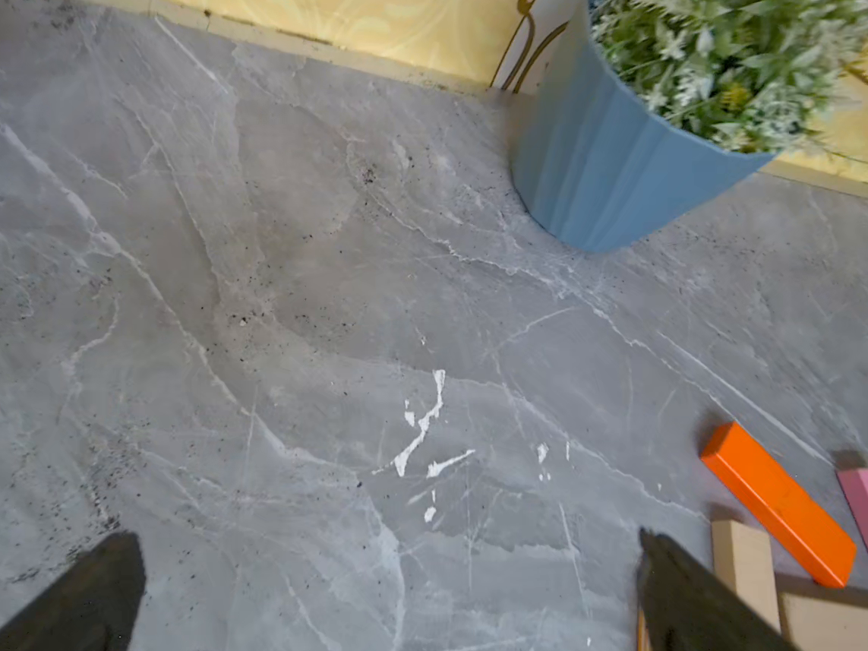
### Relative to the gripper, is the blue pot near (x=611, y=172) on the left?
No.

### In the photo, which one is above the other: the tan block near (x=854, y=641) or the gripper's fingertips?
The gripper's fingertips.

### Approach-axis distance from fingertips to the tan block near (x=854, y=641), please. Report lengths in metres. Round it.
0.10 m.

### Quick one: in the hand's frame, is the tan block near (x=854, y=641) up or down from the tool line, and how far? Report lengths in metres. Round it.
Down: 0.21 m.

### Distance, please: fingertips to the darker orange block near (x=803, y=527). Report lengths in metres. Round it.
0.33 m.

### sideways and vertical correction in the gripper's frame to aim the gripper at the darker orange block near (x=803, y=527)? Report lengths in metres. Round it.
Right: 0.24 m, then down: 0.17 m.

